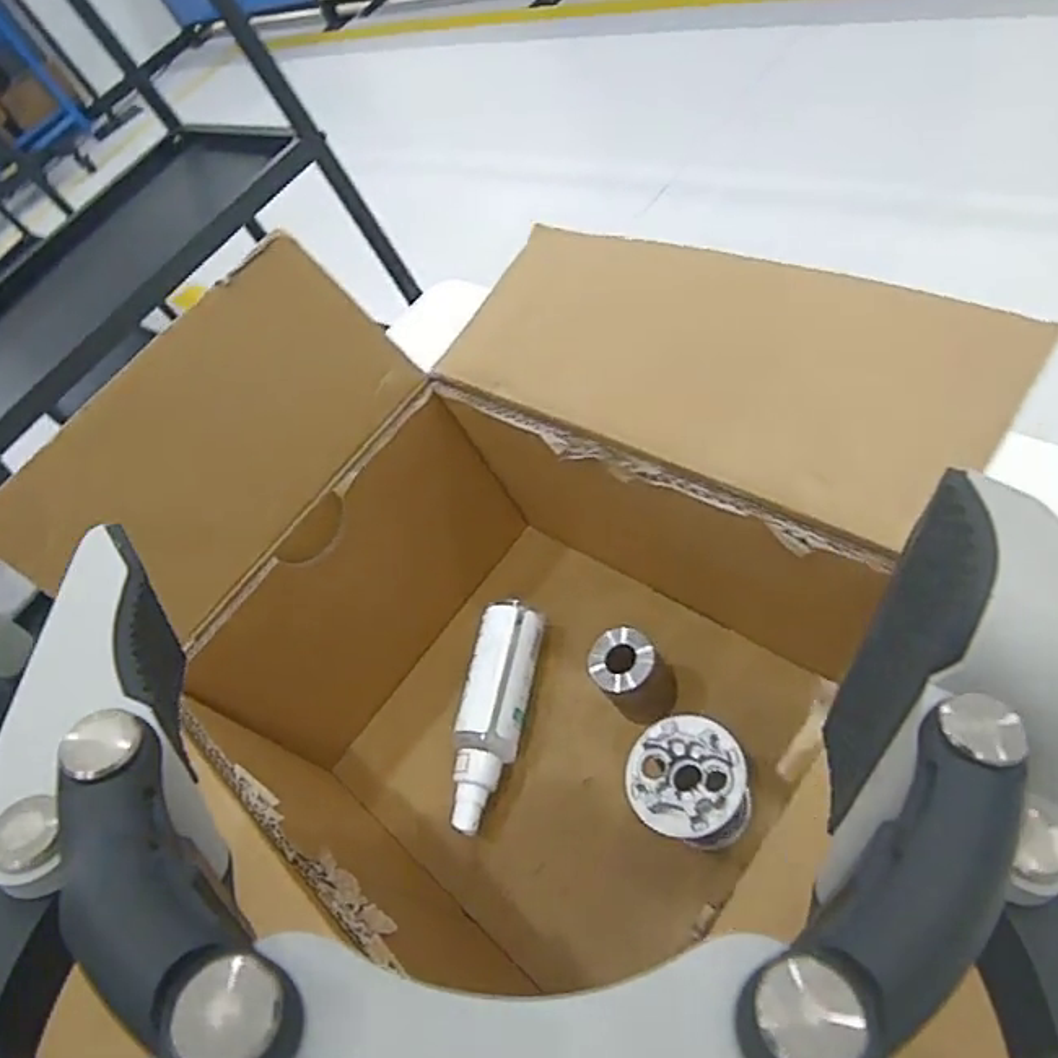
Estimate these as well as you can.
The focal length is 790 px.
Viewed from the camera, which direction does the white tube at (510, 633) move if it trades places with the metal cylinder at (684, 777): left or right?

Right.

If the metal cylinder at (684, 777) tows the white tube behind it, which way is the pair heading in the image, left or right?

Right.

